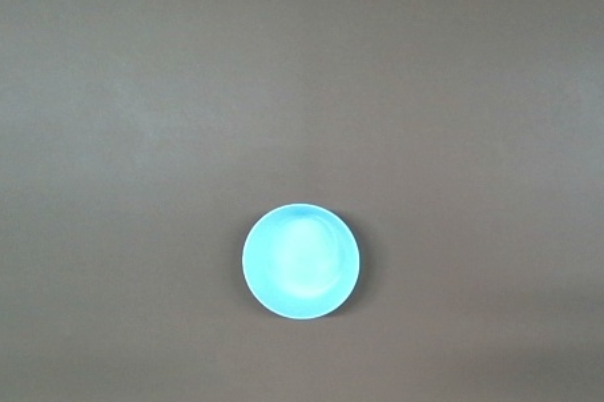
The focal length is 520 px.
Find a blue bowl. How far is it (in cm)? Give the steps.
Position in the image: (302, 262)
Edge pixels: (242, 262), (359, 262)
Size in the image = 359 − 242 = 117 px
Physical size ≈ 12.2 cm
Depth = focal length × physical size / size in the image = 520 × 12.2 / 117 = 54.2 cm
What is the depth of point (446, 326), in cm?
57.8
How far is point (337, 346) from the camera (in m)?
0.58
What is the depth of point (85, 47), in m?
0.54
